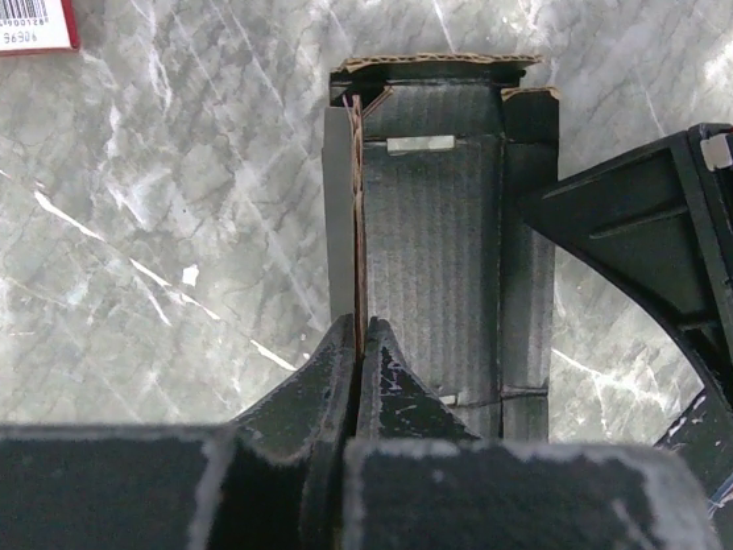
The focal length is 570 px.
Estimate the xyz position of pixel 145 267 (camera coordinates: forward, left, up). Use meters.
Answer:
(0.231, 0.088, 0.003)

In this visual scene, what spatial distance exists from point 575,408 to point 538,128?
150 mm

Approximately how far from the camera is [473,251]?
9.92 inches

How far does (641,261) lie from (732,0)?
0.150 metres

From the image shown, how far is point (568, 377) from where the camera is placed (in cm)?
28.8

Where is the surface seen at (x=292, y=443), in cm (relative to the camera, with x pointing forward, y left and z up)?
(7.3, 0.9, -2.1)

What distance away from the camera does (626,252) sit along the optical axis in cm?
20.0

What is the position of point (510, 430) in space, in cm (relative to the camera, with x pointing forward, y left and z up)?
(27.6, -7.1, -7.6)

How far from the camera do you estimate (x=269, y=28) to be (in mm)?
215

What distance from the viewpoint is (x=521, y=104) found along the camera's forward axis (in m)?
0.228

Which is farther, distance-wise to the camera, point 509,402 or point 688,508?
point 509,402

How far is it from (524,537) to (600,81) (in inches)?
10.14

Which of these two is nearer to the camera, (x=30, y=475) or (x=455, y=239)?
(x=30, y=475)

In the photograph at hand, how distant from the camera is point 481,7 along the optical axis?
0.748 ft

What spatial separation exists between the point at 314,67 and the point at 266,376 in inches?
5.20

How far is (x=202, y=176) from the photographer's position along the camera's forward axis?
22.5 centimetres

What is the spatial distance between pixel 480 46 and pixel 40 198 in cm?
18.2

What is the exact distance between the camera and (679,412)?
311 mm

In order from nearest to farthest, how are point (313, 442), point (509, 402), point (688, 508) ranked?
point (688, 508), point (313, 442), point (509, 402)

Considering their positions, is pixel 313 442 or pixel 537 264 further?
pixel 537 264

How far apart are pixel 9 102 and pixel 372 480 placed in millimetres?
226

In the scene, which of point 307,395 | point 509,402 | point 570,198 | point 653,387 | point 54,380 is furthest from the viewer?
point 653,387

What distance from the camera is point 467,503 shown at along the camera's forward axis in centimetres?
3.2
